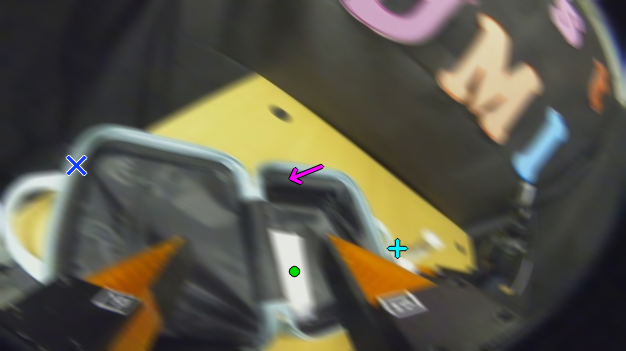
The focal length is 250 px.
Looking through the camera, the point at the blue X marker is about 0.170 m away.
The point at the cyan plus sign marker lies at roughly 0.569 m from the camera.
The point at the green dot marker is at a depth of 0.345 m.
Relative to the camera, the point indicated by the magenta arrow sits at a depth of 0.407 m.
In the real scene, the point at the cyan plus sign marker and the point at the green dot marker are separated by 0.328 m, point to point.
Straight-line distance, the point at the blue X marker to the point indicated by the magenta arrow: 0.313 m.
